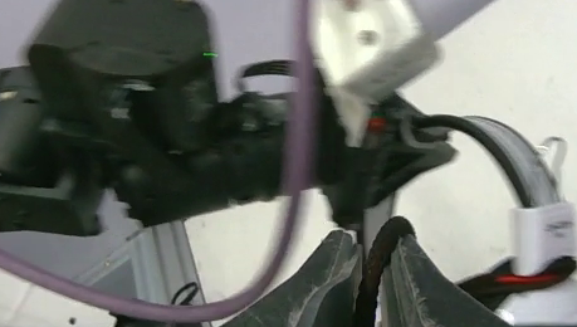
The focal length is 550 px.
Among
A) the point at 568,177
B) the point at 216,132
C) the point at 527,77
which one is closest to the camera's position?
the point at 216,132

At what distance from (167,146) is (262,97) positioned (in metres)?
0.063

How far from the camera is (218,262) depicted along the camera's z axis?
745 mm

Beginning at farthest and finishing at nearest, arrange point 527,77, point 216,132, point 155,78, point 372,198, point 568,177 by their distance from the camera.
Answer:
point 527,77 → point 568,177 → point 372,198 → point 216,132 → point 155,78

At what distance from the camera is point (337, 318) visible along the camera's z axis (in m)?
0.090

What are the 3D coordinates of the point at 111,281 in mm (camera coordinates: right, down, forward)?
(-250, 170, 832)

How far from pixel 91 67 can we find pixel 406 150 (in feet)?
0.585

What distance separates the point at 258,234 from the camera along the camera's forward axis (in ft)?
2.418

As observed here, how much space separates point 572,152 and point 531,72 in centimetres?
14.3

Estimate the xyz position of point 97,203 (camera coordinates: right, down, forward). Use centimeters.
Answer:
(-9.3, 2.0, 28.7)

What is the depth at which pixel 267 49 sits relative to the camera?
0.751 meters

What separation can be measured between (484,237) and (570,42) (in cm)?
29.4

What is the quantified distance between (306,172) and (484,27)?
0.568 m

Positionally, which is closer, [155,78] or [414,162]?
[155,78]

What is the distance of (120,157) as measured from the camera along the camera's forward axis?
0.263 m

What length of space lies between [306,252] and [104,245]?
350mm

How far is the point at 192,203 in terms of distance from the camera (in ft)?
0.931

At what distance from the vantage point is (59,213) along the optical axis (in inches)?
11.01

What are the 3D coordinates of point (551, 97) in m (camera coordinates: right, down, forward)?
(0.313, -0.080, 0.613)

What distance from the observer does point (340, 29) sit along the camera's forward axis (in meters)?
0.234

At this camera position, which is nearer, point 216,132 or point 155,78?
point 155,78

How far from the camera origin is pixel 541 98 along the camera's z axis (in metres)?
0.621

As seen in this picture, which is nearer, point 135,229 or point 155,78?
point 155,78
